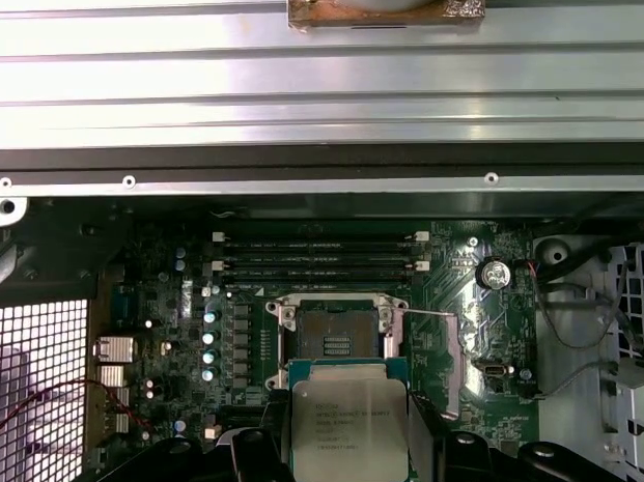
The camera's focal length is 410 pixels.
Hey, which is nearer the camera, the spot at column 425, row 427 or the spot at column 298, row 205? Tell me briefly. I'd say the spot at column 425, row 427.
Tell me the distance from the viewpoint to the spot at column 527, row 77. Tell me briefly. It's roughly 33.0 cm from the lens.
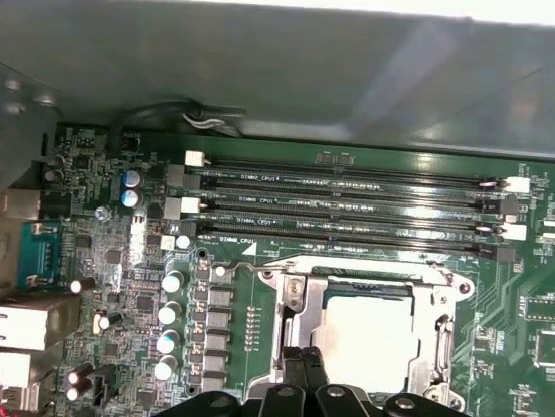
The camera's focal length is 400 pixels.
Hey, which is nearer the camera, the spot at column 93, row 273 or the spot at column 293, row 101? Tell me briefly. I'd say the spot at column 293, row 101.
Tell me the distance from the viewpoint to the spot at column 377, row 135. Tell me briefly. It's roughly 17.0 cm from the lens.
